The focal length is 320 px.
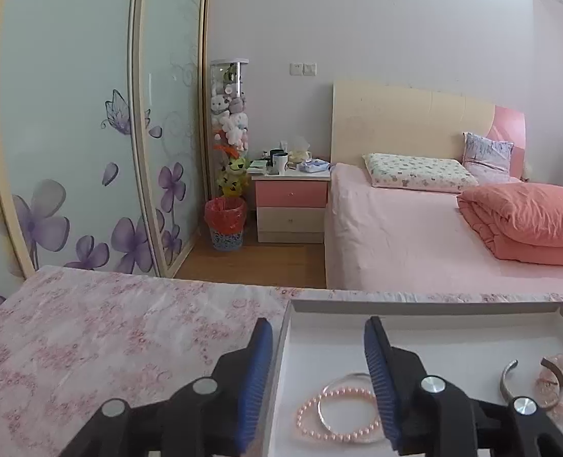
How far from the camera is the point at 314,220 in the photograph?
1.939 m

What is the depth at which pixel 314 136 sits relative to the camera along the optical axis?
6.864ft

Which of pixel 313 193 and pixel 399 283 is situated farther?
pixel 313 193

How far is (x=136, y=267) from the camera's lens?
1382mm

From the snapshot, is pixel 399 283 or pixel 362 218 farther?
pixel 362 218

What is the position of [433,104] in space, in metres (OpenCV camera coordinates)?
(1.001, -0.863, 1.831)

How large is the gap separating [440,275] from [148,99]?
1462mm

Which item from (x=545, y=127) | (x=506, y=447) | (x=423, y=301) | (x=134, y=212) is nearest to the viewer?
(x=506, y=447)

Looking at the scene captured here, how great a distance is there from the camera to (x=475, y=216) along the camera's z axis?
1.224 m

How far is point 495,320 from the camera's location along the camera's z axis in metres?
0.268

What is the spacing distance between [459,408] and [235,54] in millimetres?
2255

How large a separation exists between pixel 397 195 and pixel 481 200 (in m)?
0.468

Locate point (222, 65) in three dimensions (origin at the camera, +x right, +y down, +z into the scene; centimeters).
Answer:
(-40.3, -105.2, 182.0)

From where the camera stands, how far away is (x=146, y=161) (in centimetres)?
137.2

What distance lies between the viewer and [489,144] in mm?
1747

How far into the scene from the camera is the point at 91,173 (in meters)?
1.027

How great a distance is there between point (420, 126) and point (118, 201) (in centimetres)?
184.4

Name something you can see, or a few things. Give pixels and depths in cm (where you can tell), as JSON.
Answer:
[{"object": "pink pearl bracelet", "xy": [315, 420]}, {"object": "desk", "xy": [90, 341], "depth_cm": 27.7}, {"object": "silver cuff", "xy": [510, 390], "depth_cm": 19.6}]
